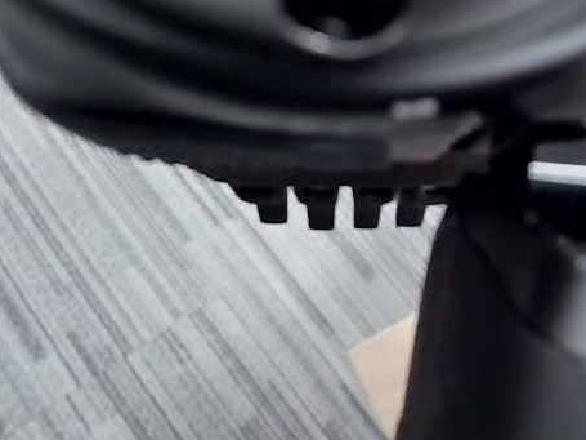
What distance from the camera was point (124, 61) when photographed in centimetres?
4.7

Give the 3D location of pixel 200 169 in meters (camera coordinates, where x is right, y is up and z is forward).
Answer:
(-0.015, 0.008, 0.066)

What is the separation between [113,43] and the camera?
46 millimetres

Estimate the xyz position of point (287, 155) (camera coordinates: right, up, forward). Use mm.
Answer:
(-1, 9, 55)

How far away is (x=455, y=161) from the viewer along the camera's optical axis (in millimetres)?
56

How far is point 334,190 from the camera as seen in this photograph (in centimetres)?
11.0

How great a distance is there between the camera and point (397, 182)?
2.78 inches

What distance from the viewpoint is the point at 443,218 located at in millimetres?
69

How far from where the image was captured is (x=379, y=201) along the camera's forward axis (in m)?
0.105

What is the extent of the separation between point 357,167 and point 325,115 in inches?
0.48

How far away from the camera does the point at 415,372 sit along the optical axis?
0.067m

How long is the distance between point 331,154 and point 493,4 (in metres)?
0.026

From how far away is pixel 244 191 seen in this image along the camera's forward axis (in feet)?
0.339

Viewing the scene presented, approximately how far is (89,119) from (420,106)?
0.138ft

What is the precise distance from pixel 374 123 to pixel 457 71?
0.038 feet

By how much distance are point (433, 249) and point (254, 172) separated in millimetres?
37

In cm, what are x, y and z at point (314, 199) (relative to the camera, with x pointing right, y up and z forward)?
(0.7, 0.6, 11.4)

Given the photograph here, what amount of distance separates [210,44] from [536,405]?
2.24 inches
